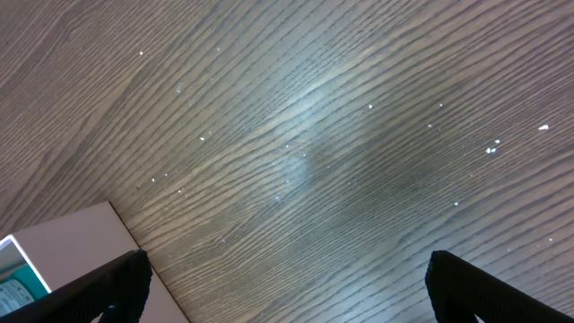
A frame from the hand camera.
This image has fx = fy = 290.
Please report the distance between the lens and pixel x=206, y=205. 311 millimeters
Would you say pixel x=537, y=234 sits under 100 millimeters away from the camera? no
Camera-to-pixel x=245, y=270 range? 313 millimeters
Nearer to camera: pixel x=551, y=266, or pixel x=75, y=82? pixel x=551, y=266
